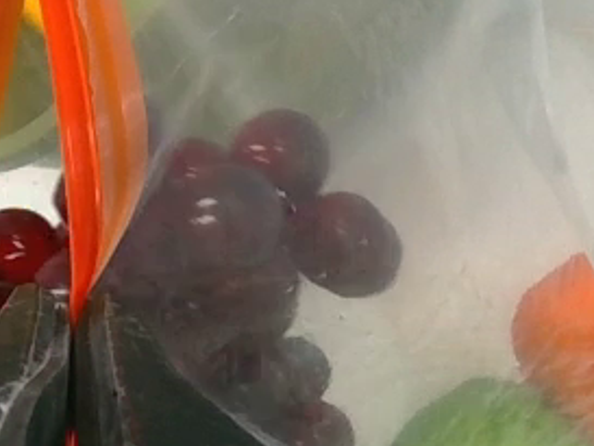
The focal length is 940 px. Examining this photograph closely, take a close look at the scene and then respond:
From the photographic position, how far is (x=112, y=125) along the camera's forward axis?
0.437 ft

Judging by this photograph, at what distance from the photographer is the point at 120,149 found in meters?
0.13

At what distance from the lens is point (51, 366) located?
0.367 feet

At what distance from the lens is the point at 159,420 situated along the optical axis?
93 mm

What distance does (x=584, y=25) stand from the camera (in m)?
0.41

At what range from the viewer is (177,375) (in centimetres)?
10.9
